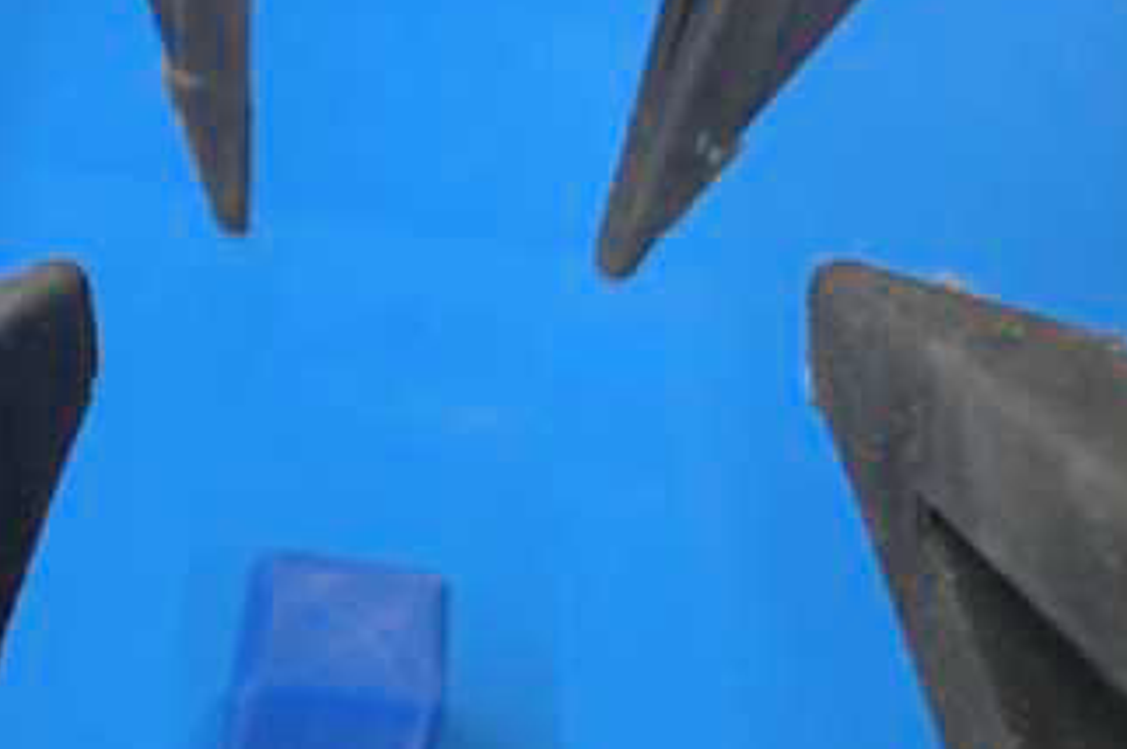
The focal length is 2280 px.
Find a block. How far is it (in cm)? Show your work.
Location: (330, 687)
Edge pixels: (234, 683), (438, 710)
Apparent size = sqrt((438 - 234)**2 + (710 - 683)**2) = 206 px
Physical size ~ 3.9 cm
Depth = focal length * physical size / apparent size = 2280 * 3.9 / 206 = 43.2 cm
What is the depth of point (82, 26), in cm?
67.4
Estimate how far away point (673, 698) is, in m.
0.50
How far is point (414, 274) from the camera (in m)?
0.60
